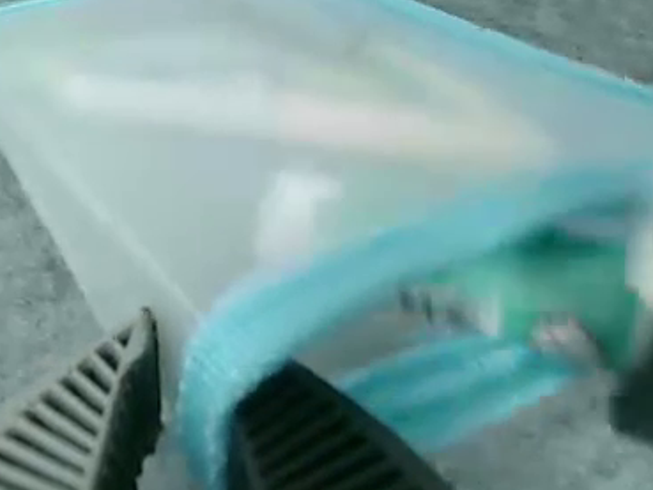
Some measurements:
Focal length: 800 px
the spot at (9, 460)/the spot at (122, 306) farther from lens = The spot at (122, 306).
the spot at (503, 377) range from camera = 15.8 centimetres.
depth to the spot at (140, 68) = 22.4 centimetres.
the spot at (218, 168) z-depth = 19.9 centimetres.
the spot at (216, 25) z distance from camera = 23.5 centimetres.
camera range to the spot at (482, 69) = 22.3 centimetres.
true distance the spot at (216, 25) to the spot at (9, 460) = 17.1 centimetres.
